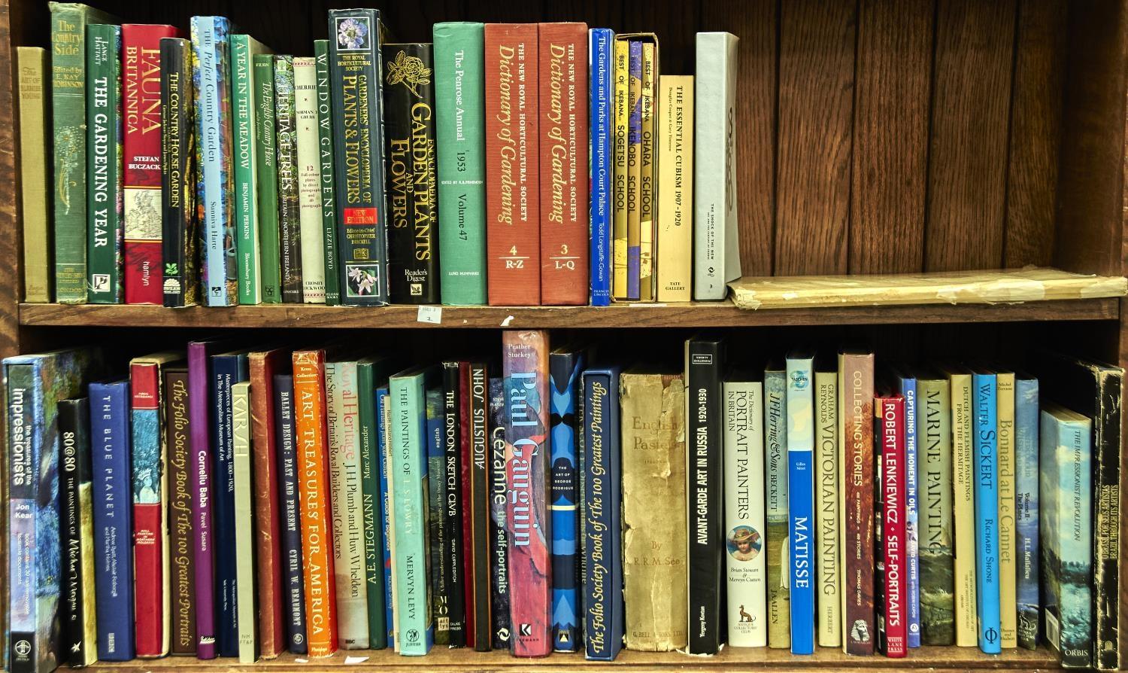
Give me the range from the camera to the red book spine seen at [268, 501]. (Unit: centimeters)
116.6

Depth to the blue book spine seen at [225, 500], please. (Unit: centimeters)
117.6

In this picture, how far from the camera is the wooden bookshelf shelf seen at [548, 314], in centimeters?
113.7

